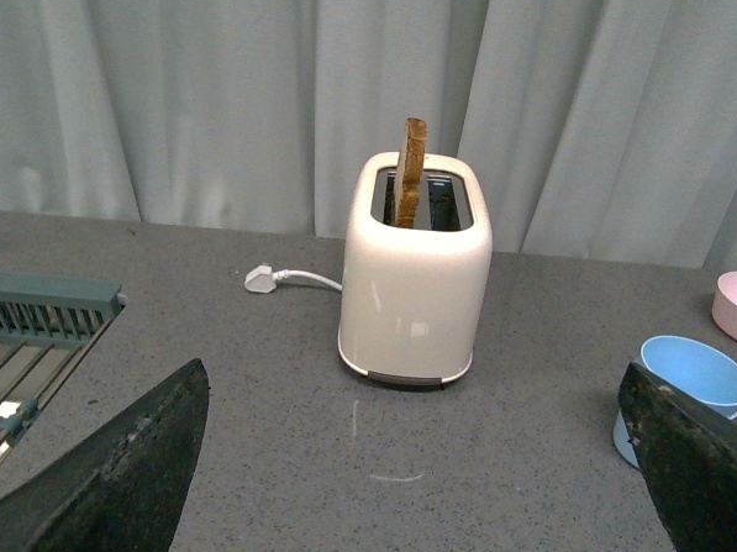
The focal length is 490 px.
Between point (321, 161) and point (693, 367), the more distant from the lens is point (321, 161).
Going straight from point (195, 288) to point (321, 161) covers 24.0cm.
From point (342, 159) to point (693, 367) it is 47.1cm.
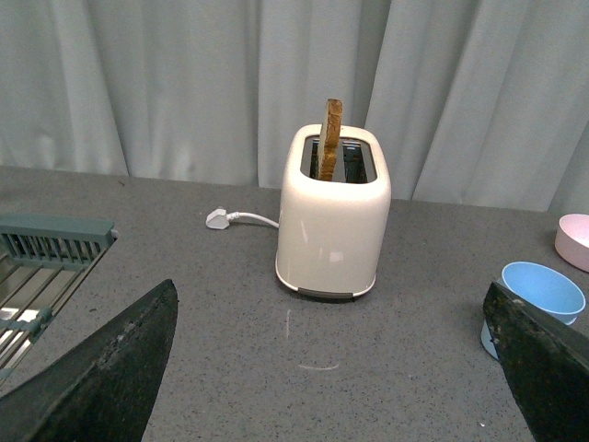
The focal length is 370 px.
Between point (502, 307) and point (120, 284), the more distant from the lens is point (120, 284).
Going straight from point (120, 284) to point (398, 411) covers 37.7cm.
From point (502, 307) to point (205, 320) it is 40.1cm.
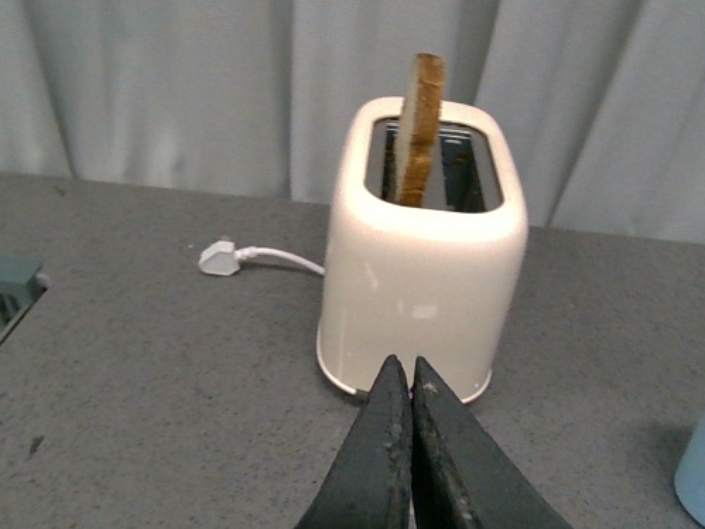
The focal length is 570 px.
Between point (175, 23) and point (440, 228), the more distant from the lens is point (175, 23).
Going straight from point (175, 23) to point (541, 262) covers 45.3cm.
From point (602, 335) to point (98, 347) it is 44.2cm.
